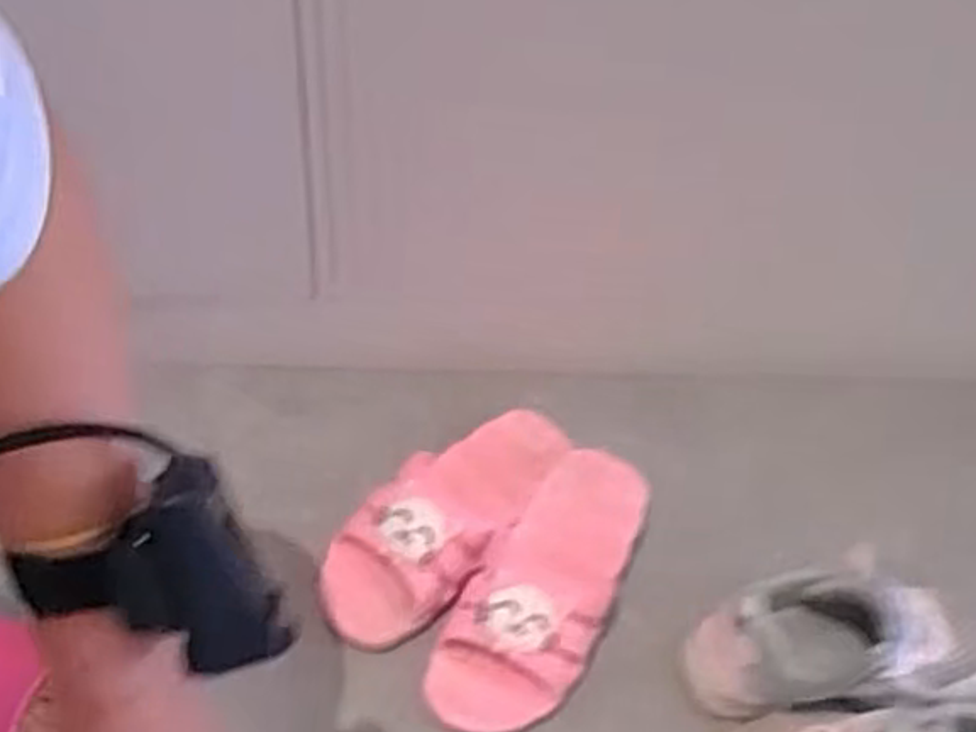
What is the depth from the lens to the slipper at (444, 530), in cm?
73.4
